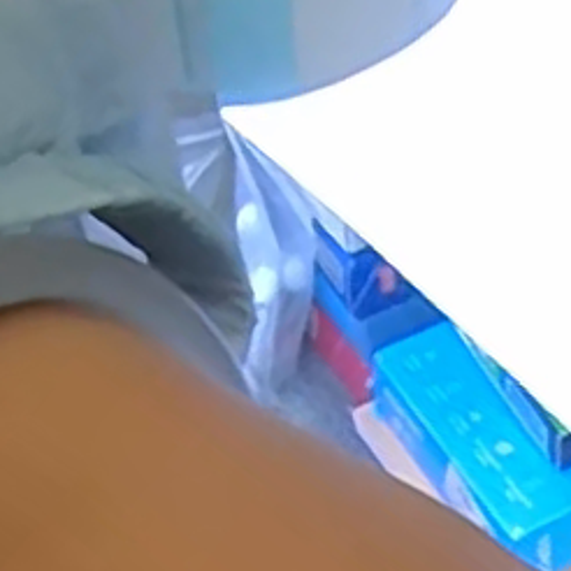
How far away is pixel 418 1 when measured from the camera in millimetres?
292

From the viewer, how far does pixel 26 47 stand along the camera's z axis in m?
0.19

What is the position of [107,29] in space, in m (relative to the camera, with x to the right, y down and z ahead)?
(-0.026, -0.037, 0.200)

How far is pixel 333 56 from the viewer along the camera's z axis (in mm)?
284

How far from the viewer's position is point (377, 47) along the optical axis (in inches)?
11.43

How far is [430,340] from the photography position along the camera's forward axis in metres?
0.50

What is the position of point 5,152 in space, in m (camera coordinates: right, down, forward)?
(-0.037, -0.018, 0.184)

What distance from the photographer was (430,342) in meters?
0.50

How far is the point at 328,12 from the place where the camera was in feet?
0.90

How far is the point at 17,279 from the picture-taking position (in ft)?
0.54

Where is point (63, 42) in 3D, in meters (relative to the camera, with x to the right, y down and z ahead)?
(-0.031, -0.034, 0.192)

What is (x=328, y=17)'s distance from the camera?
0.905 ft
